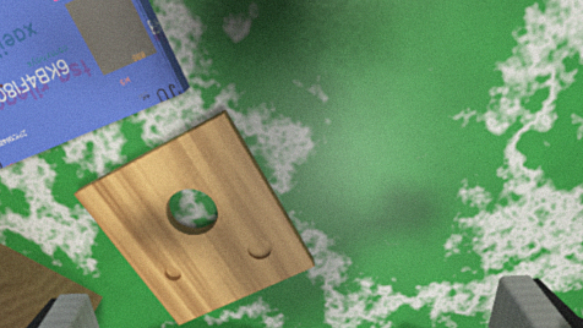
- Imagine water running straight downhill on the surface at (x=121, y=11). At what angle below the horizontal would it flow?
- 0 degrees
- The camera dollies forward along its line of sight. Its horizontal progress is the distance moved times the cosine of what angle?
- 69 degrees
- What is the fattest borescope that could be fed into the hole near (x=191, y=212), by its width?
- 1.1 inches
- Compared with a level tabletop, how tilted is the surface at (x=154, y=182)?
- 0 degrees
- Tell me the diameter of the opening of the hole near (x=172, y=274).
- 0.4 inches
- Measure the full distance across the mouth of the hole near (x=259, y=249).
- 0.5 inches
